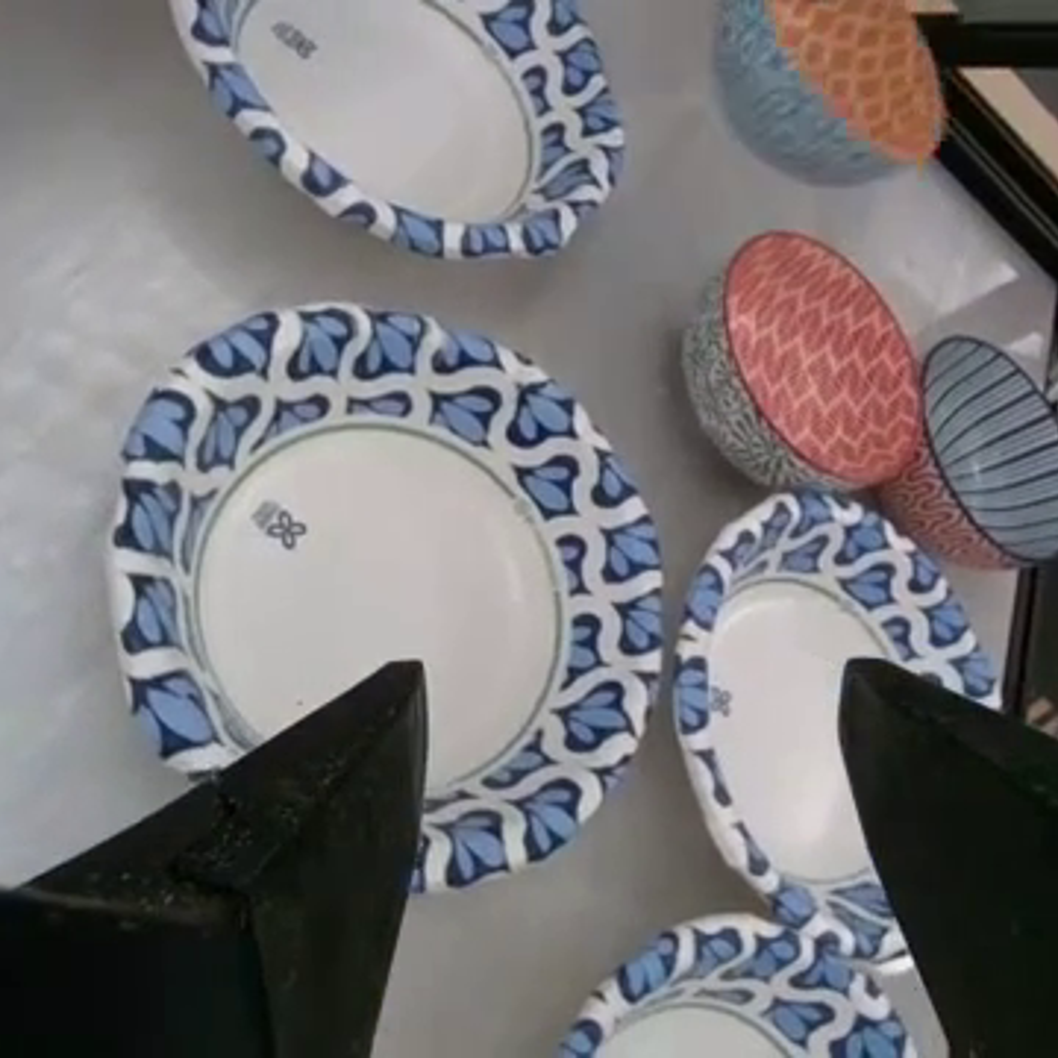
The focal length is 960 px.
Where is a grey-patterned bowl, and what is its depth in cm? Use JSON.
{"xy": [739, 430], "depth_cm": 39.6}
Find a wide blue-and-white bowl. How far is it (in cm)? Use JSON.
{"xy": [551, 60], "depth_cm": 42.0}
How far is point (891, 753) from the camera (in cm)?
9.3
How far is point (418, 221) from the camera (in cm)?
33.6
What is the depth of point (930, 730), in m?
0.086
